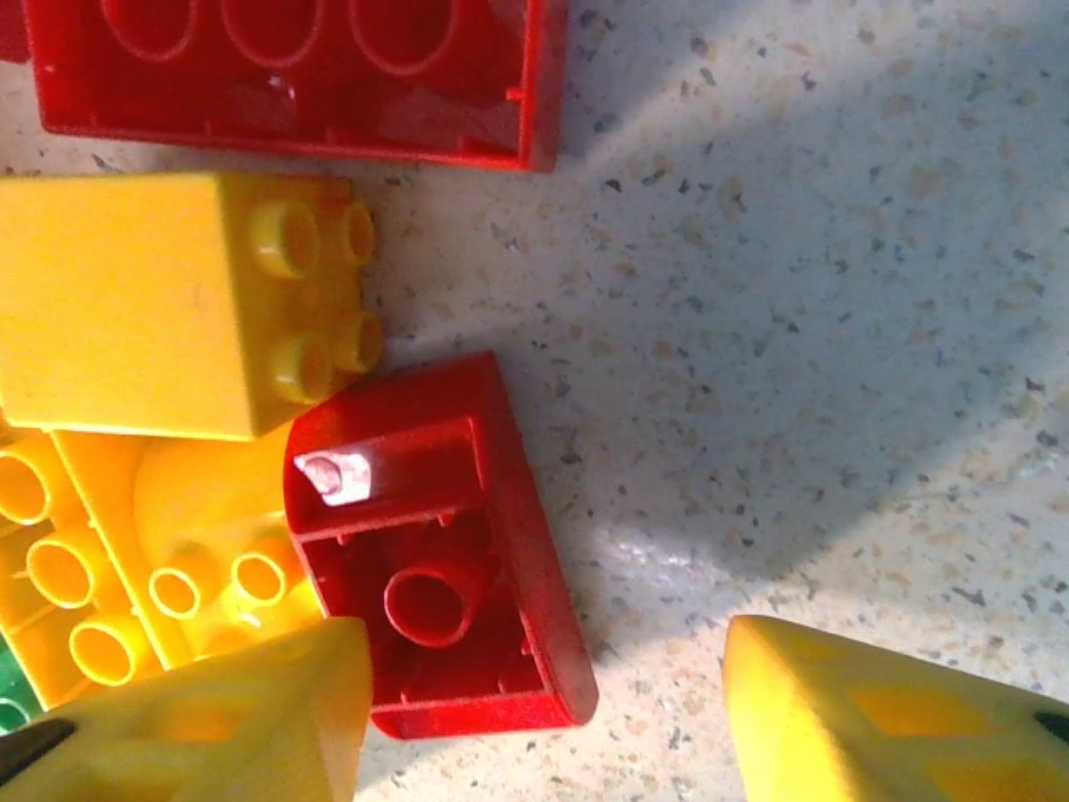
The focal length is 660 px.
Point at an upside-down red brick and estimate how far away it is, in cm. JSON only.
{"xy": [441, 552], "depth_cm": 9.2}
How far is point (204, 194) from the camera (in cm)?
7.2
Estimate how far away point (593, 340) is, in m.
0.100
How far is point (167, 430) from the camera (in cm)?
8.2
